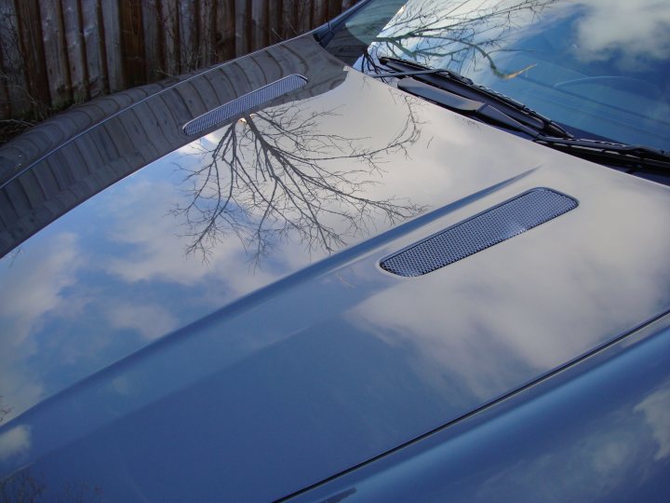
Give me the depth of the mesh vent insert at <480, 233>.
A. 1.23 m
B. 1.87 m
C. 4.36 m
D. 2.86 m
=> B. 1.87 m
Is the spot at pixel <309, 408> further away from the camera than the spot at pixel <303, 140>?
A. No
B. Yes
=> A. No
What distance separates the spot at pixel <635, 223> from the camera?
A. 1.88 m
B. 4.94 m
C. 3.05 m
D. 8.01 m
=> A. 1.88 m
Give me the range from the camera to the wiper blade at <476, 94>.
A. 1.39 m
B. 2.25 m
=> B. 2.25 m
Compute the depth of the spot at pixel <20, 409> in camera coordinates.
A. 0.88 m
B. 1.63 m
C. 3.01 m
=> B. 1.63 m
Kindly provide the distance between the wiper blade at <476, 94> and the mesh vent insert at <480, 233>.
A. 0.47 m
B. 0.85 m
=> A. 0.47 m
How far from the spot at pixel <303, 140> is the spot at pixel <309, 408>?
A. 0.38 m
B. 0.13 m
C. 0.22 m
D. 0.67 m
=> D. 0.67 m
